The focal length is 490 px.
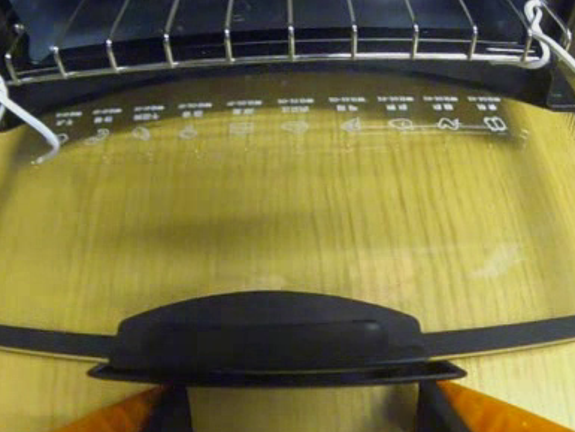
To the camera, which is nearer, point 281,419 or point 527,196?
point 281,419

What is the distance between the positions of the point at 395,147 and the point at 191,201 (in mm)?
92

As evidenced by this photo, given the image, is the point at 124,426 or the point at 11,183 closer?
the point at 124,426

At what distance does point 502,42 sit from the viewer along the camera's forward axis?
6.63 inches

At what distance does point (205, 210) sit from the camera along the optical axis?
199mm

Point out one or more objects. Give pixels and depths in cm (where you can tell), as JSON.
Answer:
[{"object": "mid rack", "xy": [263, 33], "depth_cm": 17.7}, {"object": "door handle", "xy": [277, 338]}]

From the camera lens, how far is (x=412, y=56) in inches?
6.94

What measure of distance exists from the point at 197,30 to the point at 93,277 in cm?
11.9

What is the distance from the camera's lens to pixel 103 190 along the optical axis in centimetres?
20.6

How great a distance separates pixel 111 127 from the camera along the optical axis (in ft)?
0.731

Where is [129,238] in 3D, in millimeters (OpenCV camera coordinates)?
(-65, 11, 193)

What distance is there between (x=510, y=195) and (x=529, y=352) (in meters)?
0.078

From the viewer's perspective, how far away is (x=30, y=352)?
166 millimetres

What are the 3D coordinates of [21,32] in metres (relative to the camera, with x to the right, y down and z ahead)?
(-0.123, -0.094, 0.186)

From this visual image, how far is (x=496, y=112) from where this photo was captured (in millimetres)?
220

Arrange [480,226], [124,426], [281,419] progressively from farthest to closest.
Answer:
[480,226] → [281,419] → [124,426]

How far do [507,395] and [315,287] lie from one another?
8.7 cm

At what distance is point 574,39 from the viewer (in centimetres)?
18.4
